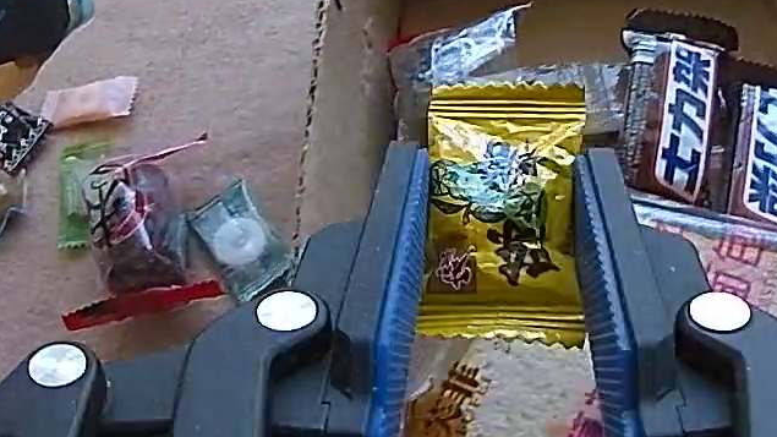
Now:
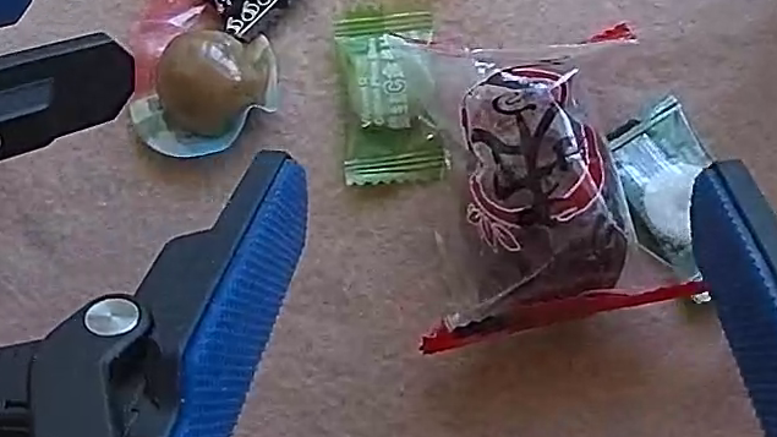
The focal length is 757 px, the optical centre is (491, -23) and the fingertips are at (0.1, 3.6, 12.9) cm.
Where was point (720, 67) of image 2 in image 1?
[284, 153]
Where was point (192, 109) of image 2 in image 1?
out of view
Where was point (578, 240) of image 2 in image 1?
[133, 256]
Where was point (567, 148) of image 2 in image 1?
[121, 204]
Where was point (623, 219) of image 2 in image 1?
[169, 246]
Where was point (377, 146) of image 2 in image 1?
[75, 226]
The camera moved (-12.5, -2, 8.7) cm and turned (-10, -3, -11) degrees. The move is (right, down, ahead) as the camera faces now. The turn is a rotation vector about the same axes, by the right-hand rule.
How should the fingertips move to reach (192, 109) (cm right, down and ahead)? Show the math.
In image 1: out of view, so can't triangulate
Depth by eye ≈ 16.5 cm
Right of the camera ≈ -7.0 cm
Down from the camera ≈ 3.1 cm
Offset = (right, down, depth) - fingertips = (-7.0, 3.1, 16.5) - (0.1, 3.6, 12.9) = (-7.1, -0.5, 3.6) cm
Between the fingers? no
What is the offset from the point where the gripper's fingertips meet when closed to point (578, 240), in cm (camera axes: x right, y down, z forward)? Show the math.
In image 1: (133, 256)
Lens distortion: too large to triangulate
Depth by eye ≈ 12.7 cm
Right of the camera ≈ 1.5 cm
Down from the camera ≈ 4.6 cm
Offset = (right, down, depth) - fingertips = (1.5, 4.6, 12.7) - (0.1, 3.6, 12.9) = (1.4, 1.0, -0.2) cm
Between the fingers? yes
